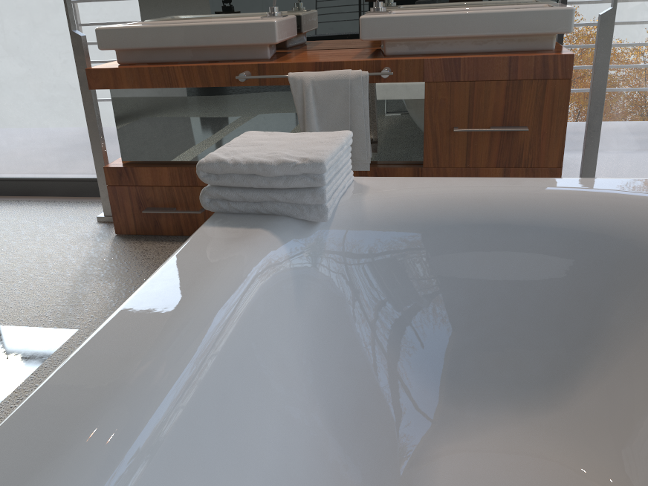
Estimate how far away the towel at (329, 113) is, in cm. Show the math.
Edge pixels: (355, 70), (355, 170)
Physical span ≈ 37.3 cm
Apparent span = 170 − 70 = 100 px
Focal length ≈ 660 px
Distance = focal length × physical span / apparent span = 660 × 37.3 / 100 = 246.2 cm
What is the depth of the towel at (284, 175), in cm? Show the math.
Edge pixels: (197, 176), (352, 174)
Physical span ≈ 37.2 cm
Apparent span = √((352 − 197)² + (176 − 174)²) = 155 px
Distance = focal length × physical span / apparent span = 660 × 37.2 / 155 = 158.4 cm
